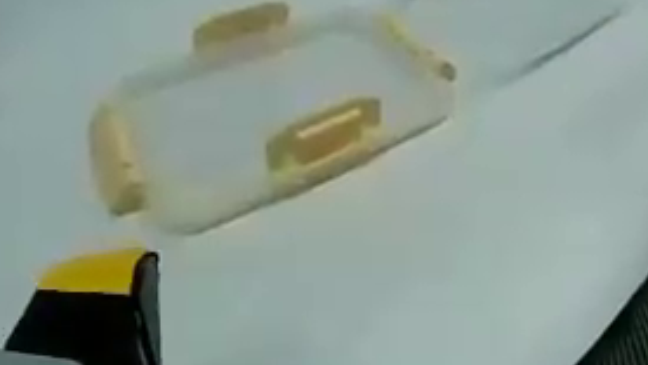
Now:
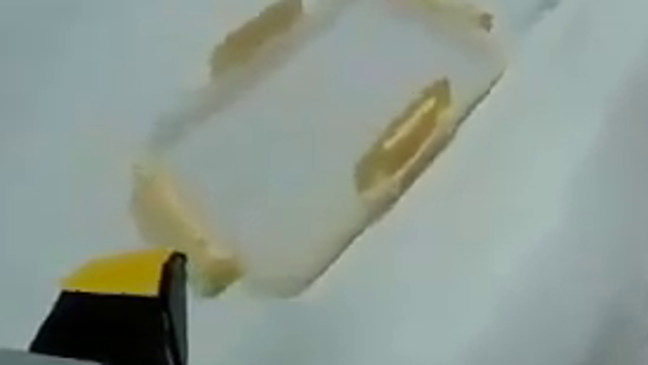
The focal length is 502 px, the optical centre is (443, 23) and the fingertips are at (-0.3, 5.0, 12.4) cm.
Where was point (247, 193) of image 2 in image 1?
[182, 147]
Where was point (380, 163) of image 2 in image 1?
[291, 149]
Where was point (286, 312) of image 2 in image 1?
[171, 245]
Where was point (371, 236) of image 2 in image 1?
[273, 211]
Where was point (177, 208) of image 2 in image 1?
[122, 142]
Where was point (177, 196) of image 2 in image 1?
[126, 134]
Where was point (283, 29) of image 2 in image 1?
[263, 27]
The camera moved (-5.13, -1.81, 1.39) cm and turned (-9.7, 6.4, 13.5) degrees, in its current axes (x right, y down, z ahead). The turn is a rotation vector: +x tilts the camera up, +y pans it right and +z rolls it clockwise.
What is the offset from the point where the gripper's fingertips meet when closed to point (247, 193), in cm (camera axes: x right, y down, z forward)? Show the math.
Match in image 1: (182, 147)
Lens distortion: too large to triangulate
Estimated depth ≈ 19.6 cm
Right of the camera ≈ -8.4 cm
Down from the camera ≈ 7.4 cm
From the fingertips = (right, down, depth) − fingertips = (-8.4, 7.4, 19.6) − (-0.3, 5.0, 12.4) = (-8.1, 2.4, 7.2) cm
Would closing now pinch that exact spot? no
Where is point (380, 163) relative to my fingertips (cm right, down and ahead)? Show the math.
Match in image 1: (291, 149)
Lens distortion: small
Without the rotation = (291, 149) rotated by (9.7, -6.4, -13.5) degrees = (259, 104)
Parallax in x = 259 − 380 = -121 px
Pixels from centre = 259 − 443 = -184 px
Depth = (focal length × move right − pixels from centre × move ahead) ÷ parallax = (502 × (-5.13) − (-184) × 1.39) ÷ (-121) = (-2575.26 − (-255.76)) ÷ (-121) = -2319.5 ÷ (-121) = 19.2 cm
Right of the camera ≈ -2.5 cm
Down from the camera ≈ 5.5 cm
From the fingertips = (right, down, depth) − fingertips = (-2.5, 5.5, 19.2) − (-0.3, 5.0, 12.4) = (-2.2, 0.5, 6.8) cm
Would closing now pinch that exact spot? no
